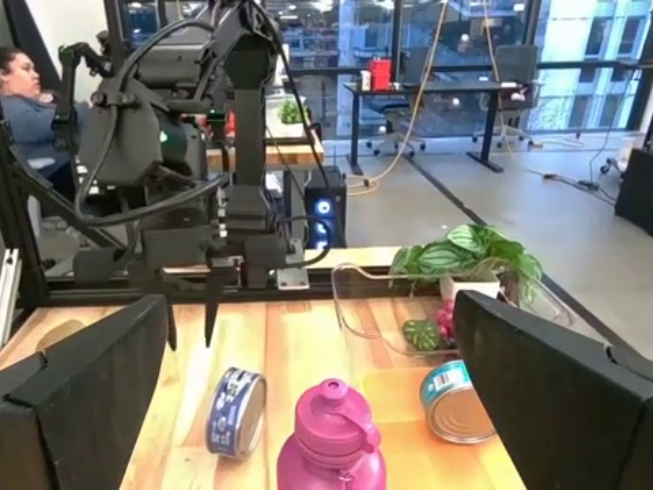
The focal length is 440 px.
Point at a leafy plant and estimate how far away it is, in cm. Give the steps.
Location: (474, 252)
Edges: (465, 277), (476, 225)
Apparent size = sqrt((476 - 465)^2 + (277 - 225)^2) = 53 px
Physical size ≈ 7.6 cm
Depth = focal length * physical size / apparent size = 440 * 7.6 / 53 = 63.1 cm
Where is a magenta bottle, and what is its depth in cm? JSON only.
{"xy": [331, 460], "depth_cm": 25.5}
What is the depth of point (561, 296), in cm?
229.0
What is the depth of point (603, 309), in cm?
217.5
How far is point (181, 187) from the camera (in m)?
0.348
